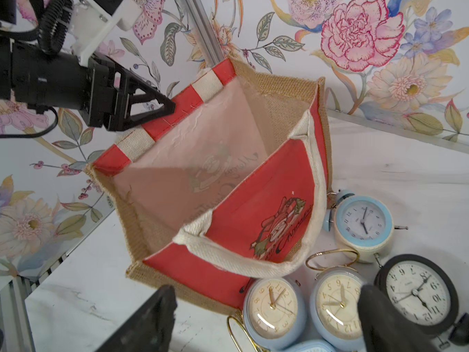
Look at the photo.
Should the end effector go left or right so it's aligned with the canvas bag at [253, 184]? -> Looks like left.
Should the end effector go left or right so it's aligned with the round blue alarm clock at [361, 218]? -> Looks like right.
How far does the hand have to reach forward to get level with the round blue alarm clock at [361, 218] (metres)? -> 0.213 metres forward.
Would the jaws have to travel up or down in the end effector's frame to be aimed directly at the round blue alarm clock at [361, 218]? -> You'd move down.
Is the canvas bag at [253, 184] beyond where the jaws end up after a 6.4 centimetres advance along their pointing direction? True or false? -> true
